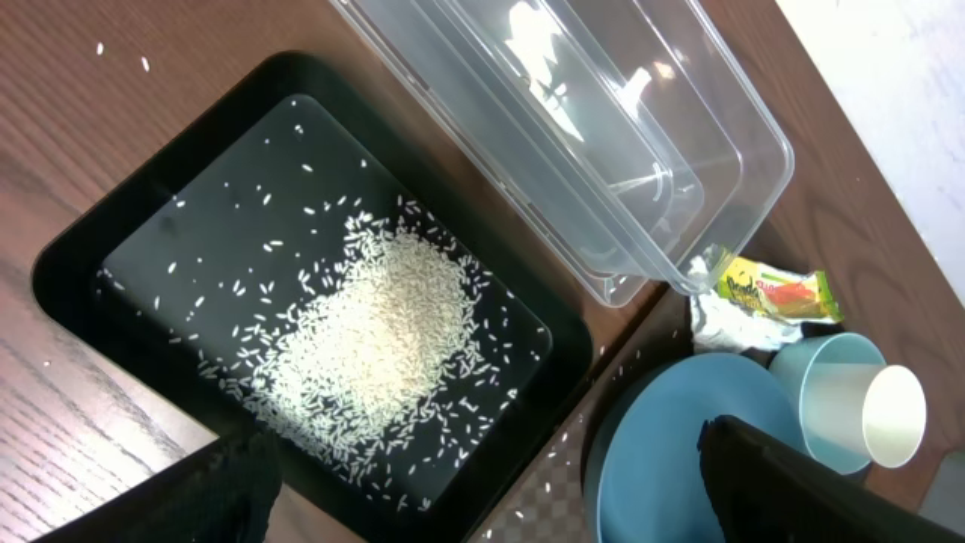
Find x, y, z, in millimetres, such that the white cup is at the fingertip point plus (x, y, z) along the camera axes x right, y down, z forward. [281, 65, 265]
